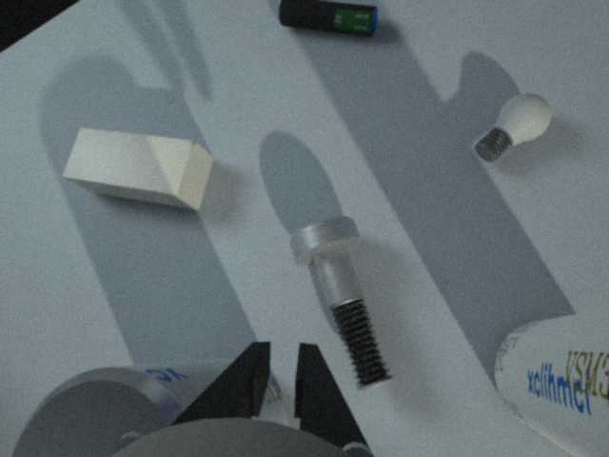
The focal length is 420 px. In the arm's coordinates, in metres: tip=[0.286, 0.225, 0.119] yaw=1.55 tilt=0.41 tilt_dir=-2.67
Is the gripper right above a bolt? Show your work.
Bolt: pixel (343, 291)
Where the gripper would land: (327, 353)
Gap right in the picture ≈ 0.012 m
Gap up in the picture ≈ 0.031 m
Picture right, in the arm's axes = (cos(yaw), sin(yaw)) = (cos(1.55), sin(1.55)) = (0.021, 1.000)
Picture up, in the arm's axes = (-sin(yaw), cos(yaw)) = (-1.000, 0.021)
Move = gap right * picture right + gap up * picture up = 0.012 * (0.021, 1.000) + 0.031 * (-1.000, 0.021) = (-0.031, 0.013) m
Goal = tip + move = (0.286, 0.225) + (-0.031, 0.013) = (0.255, 0.238) m
Length of the move = sqrt((-0.031)^2 + 0.013^2) = 0.034 m
Lined up (within 0.02 m)? 0.034 >= 0.02, so no
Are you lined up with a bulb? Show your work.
Bulb: pixel (515, 126)
Where the gripper would land: (327, 353)
Gap right in the picture ≈ 0.103 m
Gap up in the picture ≈ 0.121 m
Picture right, in the arm's axes = (cos(yaw), sin(yaw)) = (cos(1.55), sin(1.55)) = (0.021, 1.000)
Picture up, in the arm's axes = (-sin(yaw), cos(yaw)) = (-1.000, 0.021)
Move = gap right * picture right + gap up * picture up = 0.103 * (0.021, 1.000) + 0.121 * (-1.000, 0.021) = (-0.119, 0.106) m
Goal = tip + move = (0.286, 0.225) + (-0.119, 0.106) = (0.167, 0.331) m
Length of the move = sqrt((-0.119)^2 + 0.106^2) = 0.159 m
Lined up (within 0.02 m)? 0.159 >= 0.02, so no
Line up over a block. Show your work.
Block: pixel (140, 167)
Where the gripper would land: (327, 353)
Gap right in the picture ≈ -0.116 m
Gap up in the picture ≈ 0.108 m
Picture right, in the arm's axes = (cos(yaw), sin(yaw)) = (cos(1.55), sin(1.55)) = (0.021, 1.000)
Picture up, in the arm's axes = (-sin(yaw), cos(yaw)) = (-1.000, 0.021)
Move = gap right * picture right + gap up * picture up = -0.116 * (0.021, 1.000) + 0.108 * (-1.000, 0.021) = (-0.110, -0.114) m
Goal = tip + move = (0.286, 0.225) + (-0.110, -0.114) = (0.176, 0.111) m
Length of the move = sqrt((-0.110)^2 + (-0.114)^2) = 0.158 m
Already lined up (within 0.02 m)? 0.158 >= 0.02, so no
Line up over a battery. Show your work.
Battery: pixel (329, 16)
Where the gripper would land: (327, 353)
Gap right in the picture ≈ 0.000 m
Gap up in the picture ≈ 0.212 m
Picture right, in the arm's axes = (cos(yaw), sin(yaw)) = (cos(1.55), sin(1.55)) = (0.021, 1.000)
Picture up, in the arm's axes = (-sin(yaw), cos(yaw)) = (-1.000, 0.021)
Move = gap right * picture right + gap up * picture up = 0.000 * (0.021, 1.000) + 0.212 * (-1.000, 0.021) = (-0.212, 0.004) m
Goal = tip + move = (0.286, 0.225) + (-0.212, 0.004) = (0.074, 0.229) m
Length of the move = sqrt((-0.212)^2 + 0.004^2) = 0.212 m
Already lined up (within 0.02 m)? 0.212 >= 0.02, so no
